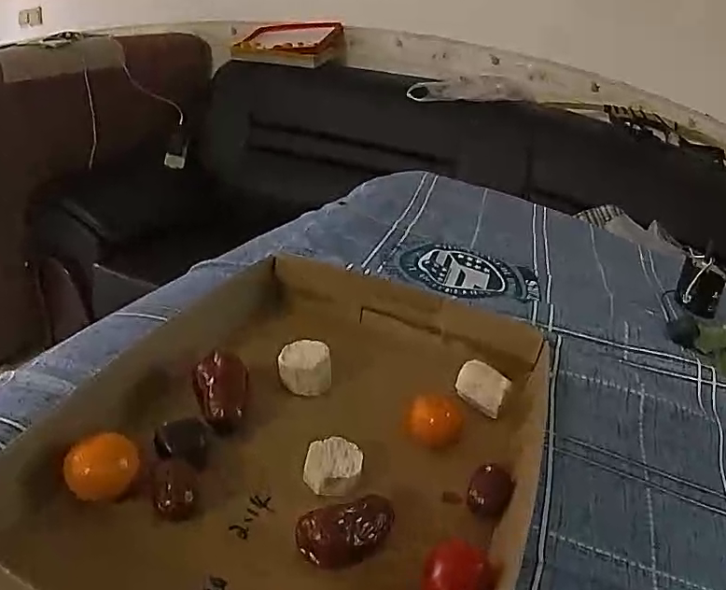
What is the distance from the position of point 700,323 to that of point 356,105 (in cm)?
121.4

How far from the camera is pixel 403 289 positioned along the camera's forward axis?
1.301 feet

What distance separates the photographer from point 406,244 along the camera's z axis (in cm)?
58.0

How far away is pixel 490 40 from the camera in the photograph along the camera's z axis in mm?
1574

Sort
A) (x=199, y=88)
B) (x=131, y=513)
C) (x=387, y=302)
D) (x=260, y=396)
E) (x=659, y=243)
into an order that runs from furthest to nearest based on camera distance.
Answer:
(x=199, y=88) → (x=659, y=243) → (x=387, y=302) → (x=260, y=396) → (x=131, y=513)

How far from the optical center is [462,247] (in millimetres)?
592

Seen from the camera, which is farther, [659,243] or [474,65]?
[474,65]

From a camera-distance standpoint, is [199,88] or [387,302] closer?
[387,302]

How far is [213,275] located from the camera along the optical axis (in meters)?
0.438

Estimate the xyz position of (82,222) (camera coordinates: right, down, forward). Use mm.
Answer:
(-680, -206, 1311)

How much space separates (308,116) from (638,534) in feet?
4.933

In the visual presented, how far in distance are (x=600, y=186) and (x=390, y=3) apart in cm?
82.6

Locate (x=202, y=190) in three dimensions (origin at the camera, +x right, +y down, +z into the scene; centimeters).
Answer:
(-45.0, -31.5, 162.5)

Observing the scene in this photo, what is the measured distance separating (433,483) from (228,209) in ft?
4.863

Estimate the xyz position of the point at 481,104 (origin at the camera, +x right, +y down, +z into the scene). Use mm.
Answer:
(330, -513, 1460)

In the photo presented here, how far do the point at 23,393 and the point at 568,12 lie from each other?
1.691m

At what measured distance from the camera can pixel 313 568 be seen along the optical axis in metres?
0.216

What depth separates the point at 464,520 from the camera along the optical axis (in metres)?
0.259

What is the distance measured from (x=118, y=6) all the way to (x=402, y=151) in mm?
1360

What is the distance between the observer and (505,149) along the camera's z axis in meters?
1.432

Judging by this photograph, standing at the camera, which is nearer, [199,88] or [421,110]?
[421,110]

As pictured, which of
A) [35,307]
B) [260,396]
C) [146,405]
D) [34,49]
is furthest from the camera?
[35,307]

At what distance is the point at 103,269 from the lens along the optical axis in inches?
50.76
